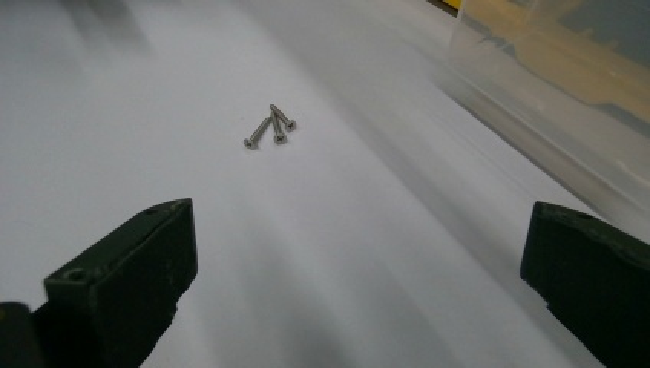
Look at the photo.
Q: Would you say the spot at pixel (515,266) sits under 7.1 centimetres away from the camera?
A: Nope
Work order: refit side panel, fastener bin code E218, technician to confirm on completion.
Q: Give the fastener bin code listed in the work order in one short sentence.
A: The fastener bin code is E218.
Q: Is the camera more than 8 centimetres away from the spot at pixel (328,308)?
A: Yep
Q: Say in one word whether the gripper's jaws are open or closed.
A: Open
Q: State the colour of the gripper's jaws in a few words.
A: Black or very dark
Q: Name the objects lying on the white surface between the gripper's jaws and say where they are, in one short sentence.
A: Three small screws are lying on the white surface.
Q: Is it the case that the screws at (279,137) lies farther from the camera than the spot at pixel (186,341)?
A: Yep
